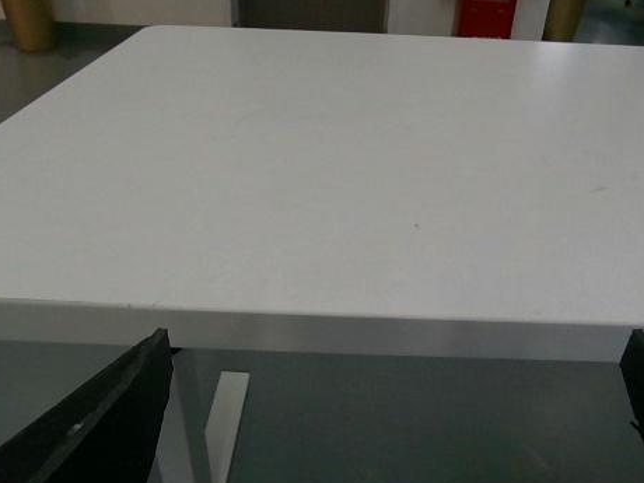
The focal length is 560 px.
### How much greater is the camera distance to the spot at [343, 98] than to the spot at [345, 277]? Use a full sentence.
Subtracting the depth of the spot at [345, 277] from that of the spot at [343, 98] gives 26.5 cm.

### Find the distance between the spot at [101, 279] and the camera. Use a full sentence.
From the lens, the spot at [101, 279] is about 29.1 cm away.

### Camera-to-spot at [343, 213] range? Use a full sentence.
From the lens, the spot at [343, 213] is about 35.6 cm away.

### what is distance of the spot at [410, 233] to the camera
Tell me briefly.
The spot at [410, 233] is at a depth of 33.7 cm.

